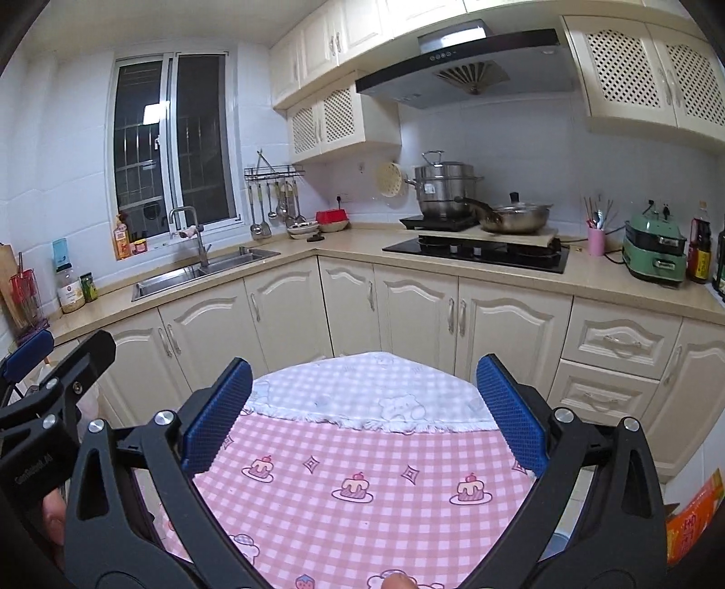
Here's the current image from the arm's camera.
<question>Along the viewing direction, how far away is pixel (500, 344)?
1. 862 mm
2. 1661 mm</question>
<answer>1. 862 mm</answer>
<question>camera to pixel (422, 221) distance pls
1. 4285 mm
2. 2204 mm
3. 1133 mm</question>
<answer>3. 1133 mm</answer>
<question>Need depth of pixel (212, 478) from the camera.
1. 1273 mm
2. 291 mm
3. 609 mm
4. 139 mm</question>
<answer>2. 291 mm</answer>
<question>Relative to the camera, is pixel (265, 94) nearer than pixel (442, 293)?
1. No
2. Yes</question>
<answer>1. No</answer>
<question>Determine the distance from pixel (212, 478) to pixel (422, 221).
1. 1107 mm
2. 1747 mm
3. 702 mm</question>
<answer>1. 1107 mm</answer>
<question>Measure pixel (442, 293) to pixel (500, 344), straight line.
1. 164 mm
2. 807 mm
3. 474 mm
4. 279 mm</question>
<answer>4. 279 mm</answer>
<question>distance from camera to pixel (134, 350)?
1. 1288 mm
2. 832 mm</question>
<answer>2. 832 mm</answer>
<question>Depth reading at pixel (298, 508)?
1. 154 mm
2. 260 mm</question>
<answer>2. 260 mm</answer>
